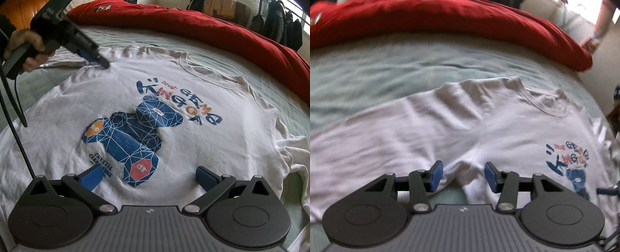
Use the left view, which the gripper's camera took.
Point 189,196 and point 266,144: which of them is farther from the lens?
point 266,144

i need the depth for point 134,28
approx. 53.9 centimeters

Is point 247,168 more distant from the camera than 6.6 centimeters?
yes

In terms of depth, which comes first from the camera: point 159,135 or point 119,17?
point 159,135

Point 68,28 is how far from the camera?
approx. 15.3 centimeters

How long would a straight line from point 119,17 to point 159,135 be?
approx. 73.1 centimeters

